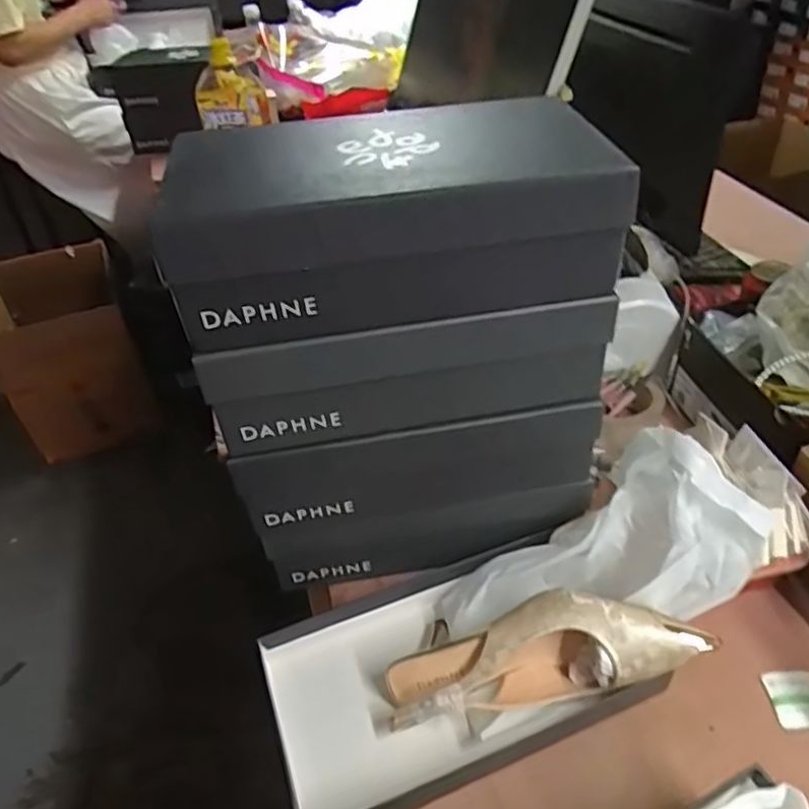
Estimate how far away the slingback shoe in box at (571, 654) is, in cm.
53.9
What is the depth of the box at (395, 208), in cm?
48.1
